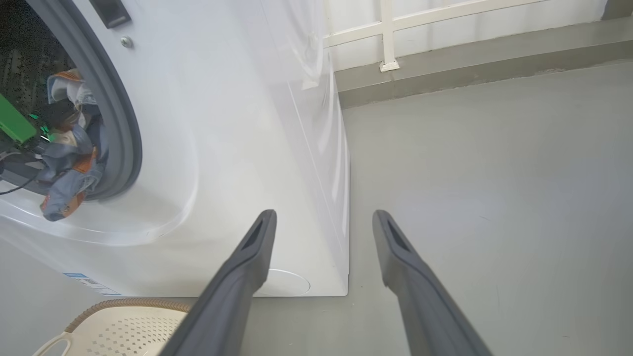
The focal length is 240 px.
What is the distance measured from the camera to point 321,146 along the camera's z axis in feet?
1.024

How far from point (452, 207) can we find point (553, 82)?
2.036ft

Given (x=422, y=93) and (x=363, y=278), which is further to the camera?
(x=422, y=93)

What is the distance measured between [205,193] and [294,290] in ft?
0.746

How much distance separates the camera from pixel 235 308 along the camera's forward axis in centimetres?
6.1

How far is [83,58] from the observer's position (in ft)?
0.590

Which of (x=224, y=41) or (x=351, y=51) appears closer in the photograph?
(x=224, y=41)

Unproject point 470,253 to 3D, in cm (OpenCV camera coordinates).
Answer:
(27.0, 13.4, 41.8)

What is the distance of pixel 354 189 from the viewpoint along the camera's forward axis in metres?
0.608

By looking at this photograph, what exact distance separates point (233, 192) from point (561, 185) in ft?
2.020

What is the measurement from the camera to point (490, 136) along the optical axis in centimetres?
62.1

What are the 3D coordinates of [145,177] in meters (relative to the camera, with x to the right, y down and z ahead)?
(-0.195, 0.000, 0.272)

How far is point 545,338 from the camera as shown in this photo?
303 mm

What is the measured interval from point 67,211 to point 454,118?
0.850m

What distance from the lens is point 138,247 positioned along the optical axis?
0.340 m

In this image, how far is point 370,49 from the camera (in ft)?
3.007

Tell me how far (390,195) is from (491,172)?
0.228 m

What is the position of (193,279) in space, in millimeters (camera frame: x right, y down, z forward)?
(-205, 170, 397)

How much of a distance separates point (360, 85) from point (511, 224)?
64.2 centimetres

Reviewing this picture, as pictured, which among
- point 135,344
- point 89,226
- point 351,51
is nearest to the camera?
point 89,226

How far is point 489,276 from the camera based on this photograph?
1.255 feet

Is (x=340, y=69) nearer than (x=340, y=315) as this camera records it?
No

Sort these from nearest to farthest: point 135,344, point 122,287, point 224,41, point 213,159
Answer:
1. point 224,41
2. point 213,159
3. point 135,344
4. point 122,287
